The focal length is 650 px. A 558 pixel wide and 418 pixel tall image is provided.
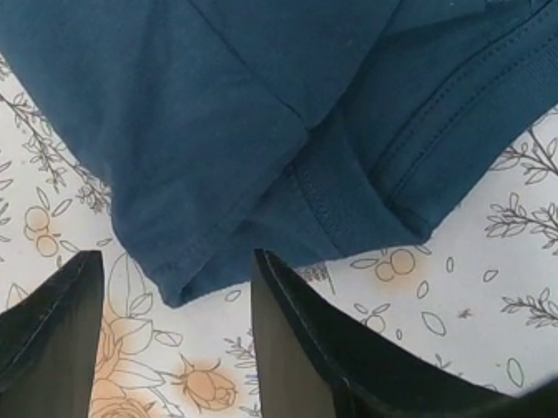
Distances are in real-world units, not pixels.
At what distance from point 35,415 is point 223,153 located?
120 mm

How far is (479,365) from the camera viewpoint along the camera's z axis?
233 mm

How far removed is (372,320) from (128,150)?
0.101 m

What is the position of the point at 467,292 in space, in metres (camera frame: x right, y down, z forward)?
(0.060, 0.027, 0.224)

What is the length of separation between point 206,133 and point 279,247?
1.73 inches

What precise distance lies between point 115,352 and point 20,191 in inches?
2.72

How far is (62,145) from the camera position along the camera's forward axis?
0.699ft

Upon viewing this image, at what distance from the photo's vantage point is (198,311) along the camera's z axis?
0.758ft

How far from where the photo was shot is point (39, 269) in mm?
229

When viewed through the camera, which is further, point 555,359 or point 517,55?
point 555,359

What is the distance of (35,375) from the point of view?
80 millimetres

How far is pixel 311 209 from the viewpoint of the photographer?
20.0 cm

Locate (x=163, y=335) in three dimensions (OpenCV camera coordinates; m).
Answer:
(-0.042, 0.046, 0.235)

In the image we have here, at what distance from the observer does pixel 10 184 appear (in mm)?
218

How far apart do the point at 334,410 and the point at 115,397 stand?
0.194 metres

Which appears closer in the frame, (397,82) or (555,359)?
(397,82)

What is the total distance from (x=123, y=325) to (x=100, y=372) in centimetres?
2.3

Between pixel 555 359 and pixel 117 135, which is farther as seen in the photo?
pixel 555 359

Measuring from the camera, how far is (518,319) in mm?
226

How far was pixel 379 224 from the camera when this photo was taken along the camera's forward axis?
20.3cm

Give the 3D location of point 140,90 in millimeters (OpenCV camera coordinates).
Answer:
(-40, -34, 184)
